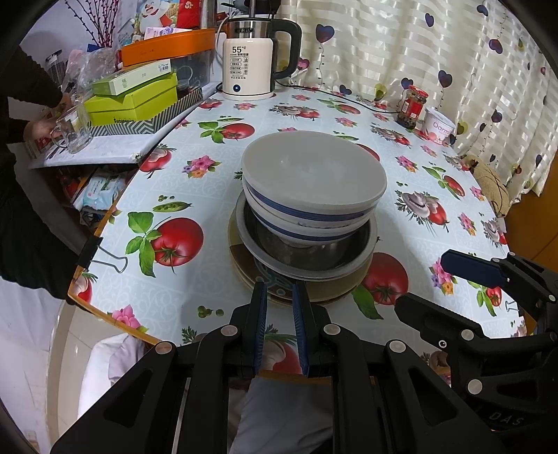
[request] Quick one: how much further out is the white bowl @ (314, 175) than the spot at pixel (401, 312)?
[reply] 77 millimetres
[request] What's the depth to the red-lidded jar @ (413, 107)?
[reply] 442 millimetres
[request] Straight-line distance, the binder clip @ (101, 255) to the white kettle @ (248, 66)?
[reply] 500 millimetres
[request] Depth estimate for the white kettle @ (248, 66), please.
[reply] 401 millimetres
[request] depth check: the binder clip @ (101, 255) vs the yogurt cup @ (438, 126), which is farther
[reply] the yogurt cup
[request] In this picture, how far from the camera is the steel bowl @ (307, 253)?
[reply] 173 millimetres
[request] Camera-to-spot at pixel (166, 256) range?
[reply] 218 millimetres
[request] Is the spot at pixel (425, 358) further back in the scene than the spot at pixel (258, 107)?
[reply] nope
